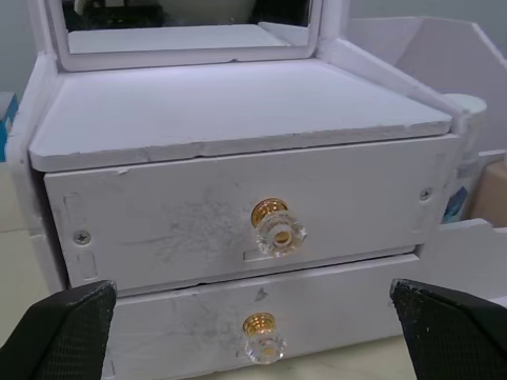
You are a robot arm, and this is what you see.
Query: Would the drawer at [153, 225] take up less room on the table than the small knob at [265, 345]?
Result: no
Query: In a left-right mirrored copy of this photo, which side shows the drawer at [153, 225], left or right?
Result: right
Query: Should the robot plan a wider path for the small knob at [265, 345] than for the drawer at [153, 225]?
Result: no
